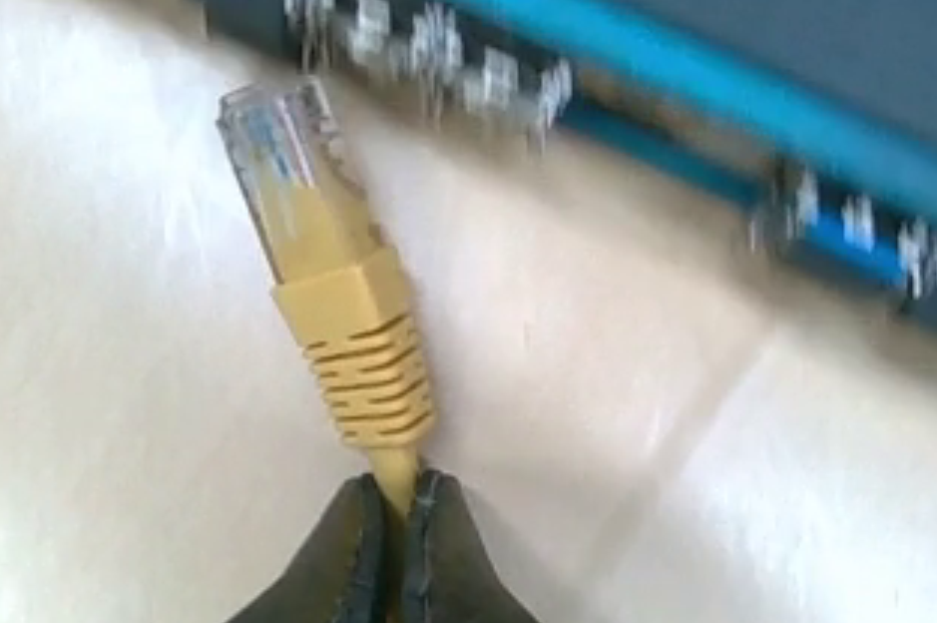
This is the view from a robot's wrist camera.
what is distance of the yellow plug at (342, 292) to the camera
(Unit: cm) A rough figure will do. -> roughly 13 centimetres
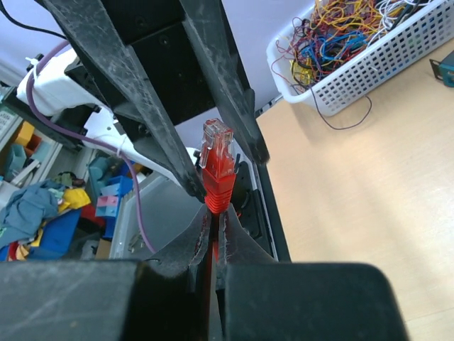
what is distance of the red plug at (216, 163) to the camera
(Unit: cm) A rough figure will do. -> roughly 11 centimetres
